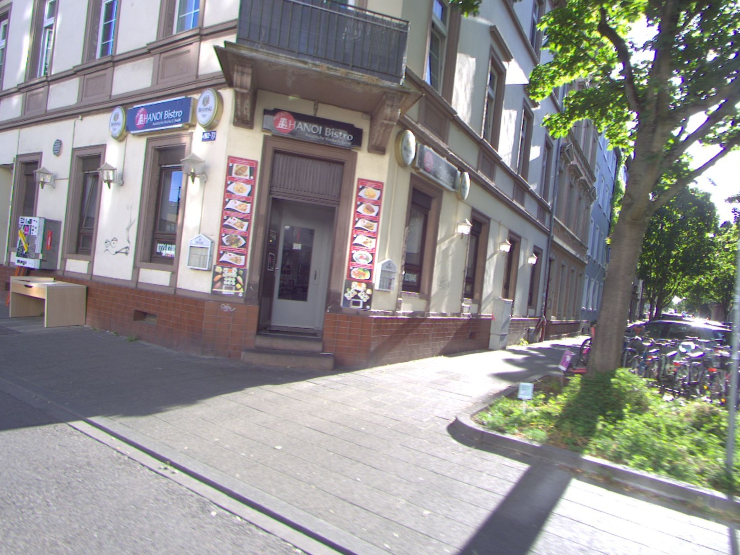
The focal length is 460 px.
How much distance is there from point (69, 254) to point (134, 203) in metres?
2.59

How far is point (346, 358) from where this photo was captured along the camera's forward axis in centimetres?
753

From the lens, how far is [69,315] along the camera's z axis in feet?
29.1

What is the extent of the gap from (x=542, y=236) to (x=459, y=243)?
793 centimetres

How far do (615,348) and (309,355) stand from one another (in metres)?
4.46

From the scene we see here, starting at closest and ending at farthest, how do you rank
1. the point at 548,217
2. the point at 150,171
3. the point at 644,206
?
the point at 644,206 → the point at 150,171 → the point at 548,217

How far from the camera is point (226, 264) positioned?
7275 mm

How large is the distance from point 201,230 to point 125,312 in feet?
7.55

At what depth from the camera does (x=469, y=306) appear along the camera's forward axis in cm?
1137

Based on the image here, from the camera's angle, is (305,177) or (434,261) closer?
(305,177)

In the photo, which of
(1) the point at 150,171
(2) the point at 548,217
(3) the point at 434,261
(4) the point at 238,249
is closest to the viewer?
(4) the point at 238,249

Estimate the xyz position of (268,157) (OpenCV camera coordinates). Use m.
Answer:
(-1.60, -1.82, 7.38)

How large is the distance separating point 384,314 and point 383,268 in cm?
81

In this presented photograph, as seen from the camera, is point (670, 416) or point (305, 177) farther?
point (305, 177)

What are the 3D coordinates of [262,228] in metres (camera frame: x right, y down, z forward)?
(-1.69, -0.75, 7.39)

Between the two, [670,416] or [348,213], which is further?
[348,213]

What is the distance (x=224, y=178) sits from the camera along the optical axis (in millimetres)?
7278

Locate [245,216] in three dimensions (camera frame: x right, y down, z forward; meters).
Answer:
(-1.95, -0.93, 7.33)

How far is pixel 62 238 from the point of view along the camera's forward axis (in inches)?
394

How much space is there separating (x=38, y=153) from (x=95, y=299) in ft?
14.4

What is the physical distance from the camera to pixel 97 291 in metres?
8.95

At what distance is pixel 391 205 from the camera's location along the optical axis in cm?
802

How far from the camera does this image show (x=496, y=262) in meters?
12.9
